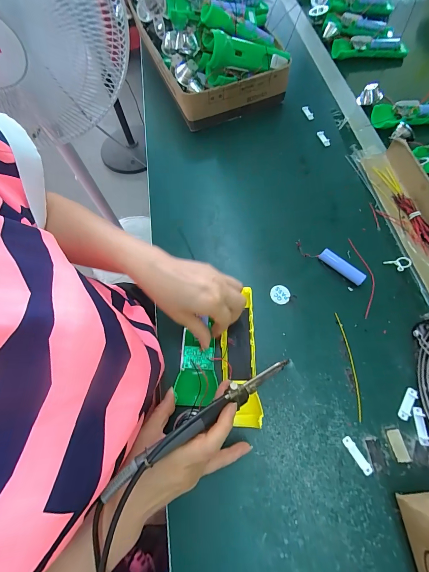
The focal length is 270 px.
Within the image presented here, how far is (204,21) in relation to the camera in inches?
16.84

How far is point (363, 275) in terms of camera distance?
15.02 inches

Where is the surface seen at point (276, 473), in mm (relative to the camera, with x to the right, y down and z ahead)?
(68, 200, 330)

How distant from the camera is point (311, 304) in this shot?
389 millimetres

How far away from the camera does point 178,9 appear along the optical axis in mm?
446

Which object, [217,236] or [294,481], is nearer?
[294,481]

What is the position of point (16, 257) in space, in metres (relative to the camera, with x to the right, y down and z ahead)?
(-0.145, -0.024, 0.193)

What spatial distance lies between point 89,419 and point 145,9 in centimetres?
77.6

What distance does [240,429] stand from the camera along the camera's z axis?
34.6cm

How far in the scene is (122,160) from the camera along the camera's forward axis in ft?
4.94

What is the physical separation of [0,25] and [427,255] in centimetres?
68.2

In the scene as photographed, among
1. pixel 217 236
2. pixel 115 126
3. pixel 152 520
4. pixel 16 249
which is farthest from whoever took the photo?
pixel 115 126

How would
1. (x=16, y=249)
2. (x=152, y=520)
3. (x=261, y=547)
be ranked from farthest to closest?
(x=152, y=520)
(x=261, y=547)
(x=16, y=249)

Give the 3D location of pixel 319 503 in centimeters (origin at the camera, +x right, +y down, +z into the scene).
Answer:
(11.1, 22.2, 32.1)

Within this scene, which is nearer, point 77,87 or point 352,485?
point 352,485

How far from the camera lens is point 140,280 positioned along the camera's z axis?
28.4 centimetres

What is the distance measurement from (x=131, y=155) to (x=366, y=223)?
1.44m

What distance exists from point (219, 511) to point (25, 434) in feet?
0.78

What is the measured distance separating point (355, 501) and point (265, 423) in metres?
0.11

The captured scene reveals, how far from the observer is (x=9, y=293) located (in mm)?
178

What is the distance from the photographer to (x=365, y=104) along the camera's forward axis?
53.2cm

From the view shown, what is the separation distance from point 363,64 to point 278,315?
2.298 feet

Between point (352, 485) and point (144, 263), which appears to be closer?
point (144, 263)
